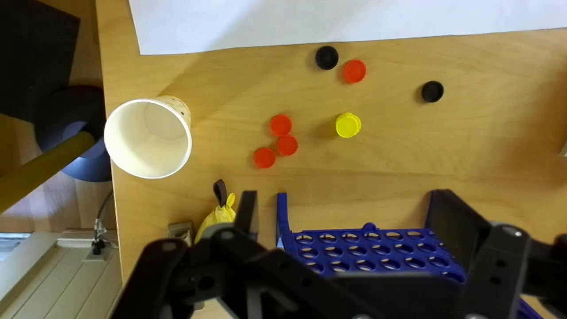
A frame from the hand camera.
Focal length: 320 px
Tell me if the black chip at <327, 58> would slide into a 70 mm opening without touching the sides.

yes

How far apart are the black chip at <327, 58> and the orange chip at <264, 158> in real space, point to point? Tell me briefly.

They're about 168 mm apart.

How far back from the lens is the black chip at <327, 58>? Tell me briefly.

Close to 442 mm.

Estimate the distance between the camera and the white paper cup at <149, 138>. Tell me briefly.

About 442 mm from the camera.

